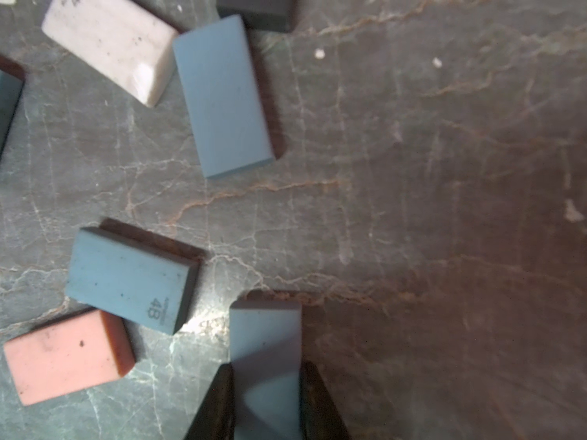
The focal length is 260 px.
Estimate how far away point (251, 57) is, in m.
0.09
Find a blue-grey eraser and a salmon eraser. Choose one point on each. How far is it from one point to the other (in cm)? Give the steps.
Blue-grey eraser: pixel (211, 51), depth ~ 8.7 cm
Salmon eraser: pixel (72, 355), depth ~ 9.8 cm
Offset across the image ~ 11.2 cm
Depth offset = 9.8 - 8.7 = 1.1 cm
Distance = sqrt(offset across the image**2 + depth offset**2) = sqrt(11.2**2 + 1.1**2) = 11.3 cm
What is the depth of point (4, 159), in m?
0.11
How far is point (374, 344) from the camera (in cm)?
9.4
